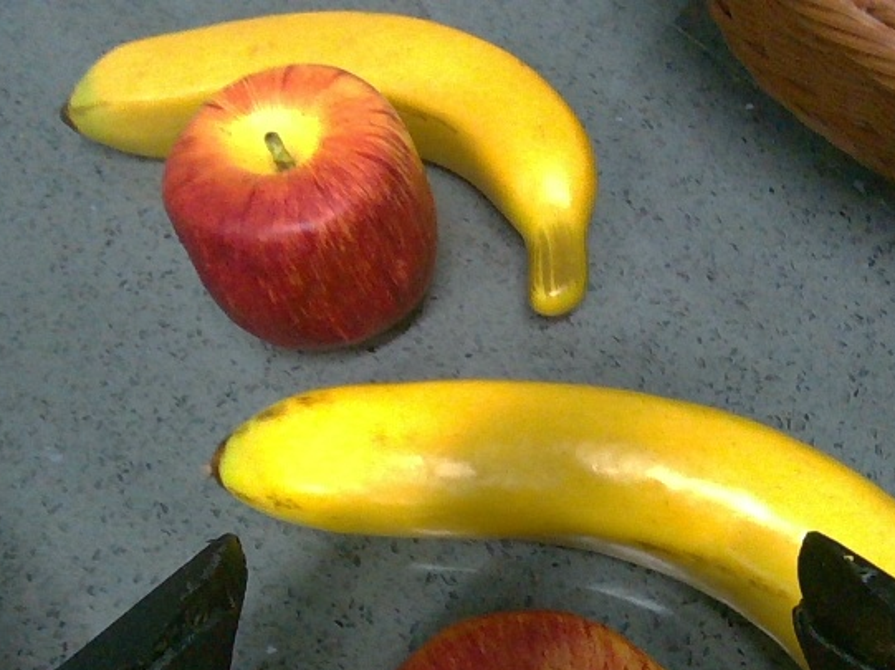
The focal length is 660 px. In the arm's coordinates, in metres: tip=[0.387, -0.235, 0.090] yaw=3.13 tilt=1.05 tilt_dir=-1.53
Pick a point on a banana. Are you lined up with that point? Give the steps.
Banana: at (480, 114)
Going straight down, the gripper lands at: (502, 635)
Offset right in the picture ≈ -0.004 m
Offset up in the picture ≈ 0.145 m
Picture right, in the arm's axes = (cos(yaw), sin(yaw)) = (cos(3.13), sin(3.13)) = (-1.000, 0.012)
Picture up, in the arm's axes = (-sin(yaw), cos(yaw)) = (-0.012, -1.000)
Move = offset right * picture right + offset up * picture up = -0.004 * (-1.000, 0.012) + 0.145 * (-0.012, -1.000) = (0.002, -0.145) m
New position = tip + move = (0.387, -0.235) + (0.002, -0.145) = (0.389, -0.380) m
Length of the move = sqrt(0.002^2 + (-0.145)^2) = 0.145 m
Lined up (within 0.02 m)? 0.145 >= 0.02, so no
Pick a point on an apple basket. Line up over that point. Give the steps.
Apple basket: at (877, 75)
Going straight down, the gripper lands at: (502, 635)
Offset right in the picture ≈ 0.099 m
Offset up in the picture ≈ 0.127 m
Picture right, in the arm's axes = (cos(yaw), sin(yaw)) = (cos(3.13), sin(3.13)) = (-1.000, 0.012)
Picture up, in the arm's axes = (-sin(yaw), cos(yaw)) = (-0.012, -1.000)
Move = offset right * picture right + offset up * picture up = 0.099 * (-1.000, 0.012) + 0.127 * (-0.012, -1.000) = (-0.101, -0.126) m
New position = tip + move = (0.387, -0.235) + (-0.101, -0.126) = (0.286, -0.361) m
Length of the move = sqrt((-0.101)^2 + (-0.126)^2) = 0.161 m
Lined up to begin with (within 0.02 m)? 0.161 >= 0.02, so no
